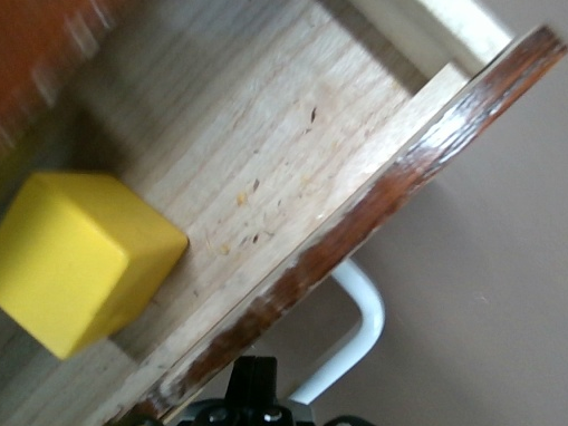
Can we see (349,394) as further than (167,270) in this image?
Yes

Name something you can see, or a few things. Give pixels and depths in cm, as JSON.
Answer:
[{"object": "yellow block", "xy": [77, 258], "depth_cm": 13.5}, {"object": "pale wood floor", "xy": [233, 126], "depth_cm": 16.9}, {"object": "white handle", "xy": [371, 325], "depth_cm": 22.5}]

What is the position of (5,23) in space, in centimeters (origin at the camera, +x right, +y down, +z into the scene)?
(-6.8, -4.6, 10.5)

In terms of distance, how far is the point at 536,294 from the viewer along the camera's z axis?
0.28m

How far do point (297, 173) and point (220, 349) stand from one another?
7.0 cm

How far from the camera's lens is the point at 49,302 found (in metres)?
0.14

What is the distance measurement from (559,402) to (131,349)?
0.27 meters

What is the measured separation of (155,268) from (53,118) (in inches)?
3.16

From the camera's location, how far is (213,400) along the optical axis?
0.422 ft

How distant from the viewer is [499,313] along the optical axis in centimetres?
28.4

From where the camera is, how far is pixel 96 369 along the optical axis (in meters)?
0.19

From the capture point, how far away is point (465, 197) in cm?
28.4

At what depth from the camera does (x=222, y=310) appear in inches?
5.71

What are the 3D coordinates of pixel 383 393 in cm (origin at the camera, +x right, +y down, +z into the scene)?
(7.0, 12.7, 30.2)

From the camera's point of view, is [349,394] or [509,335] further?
[349,394]

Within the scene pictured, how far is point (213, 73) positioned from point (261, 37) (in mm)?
23

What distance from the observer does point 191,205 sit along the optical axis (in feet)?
0.57

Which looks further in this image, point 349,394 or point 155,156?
point 349,394
